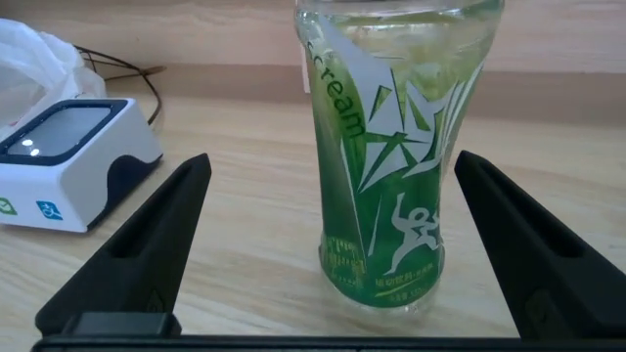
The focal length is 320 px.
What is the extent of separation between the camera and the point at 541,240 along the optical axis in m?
0.081

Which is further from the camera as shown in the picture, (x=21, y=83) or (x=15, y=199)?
(x=21, y=83)

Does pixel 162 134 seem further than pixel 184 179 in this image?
Yes

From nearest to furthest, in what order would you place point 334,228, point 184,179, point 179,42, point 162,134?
point 184,179 → point 334,228 → point 162,134 → point 179,42

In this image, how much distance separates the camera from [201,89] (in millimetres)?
459

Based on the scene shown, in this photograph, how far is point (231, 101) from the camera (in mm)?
411

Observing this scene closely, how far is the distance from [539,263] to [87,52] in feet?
2.569

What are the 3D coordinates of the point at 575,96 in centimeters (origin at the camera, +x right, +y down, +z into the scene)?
(27.1, -8.4, 32.3)

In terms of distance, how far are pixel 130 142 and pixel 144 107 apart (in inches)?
7.24

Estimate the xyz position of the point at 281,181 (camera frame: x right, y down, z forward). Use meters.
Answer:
(-0.025, 0.003, 0.269)

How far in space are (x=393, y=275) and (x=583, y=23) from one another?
1.245 feet

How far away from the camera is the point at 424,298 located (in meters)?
0.177

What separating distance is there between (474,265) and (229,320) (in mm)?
147

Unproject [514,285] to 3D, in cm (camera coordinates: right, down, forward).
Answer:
(5.7, 3.0, 8.8)

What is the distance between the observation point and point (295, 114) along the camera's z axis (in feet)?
1.177

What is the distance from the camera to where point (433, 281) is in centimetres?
16.4

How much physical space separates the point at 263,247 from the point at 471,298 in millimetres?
130

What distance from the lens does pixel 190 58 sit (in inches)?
22.30

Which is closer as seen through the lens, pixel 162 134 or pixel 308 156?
pixel 308 156

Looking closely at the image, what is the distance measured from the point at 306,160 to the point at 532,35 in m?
0.303

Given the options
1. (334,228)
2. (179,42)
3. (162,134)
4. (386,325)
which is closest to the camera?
(334,228)

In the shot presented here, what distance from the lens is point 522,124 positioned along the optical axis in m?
0.294

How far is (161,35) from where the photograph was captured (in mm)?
559
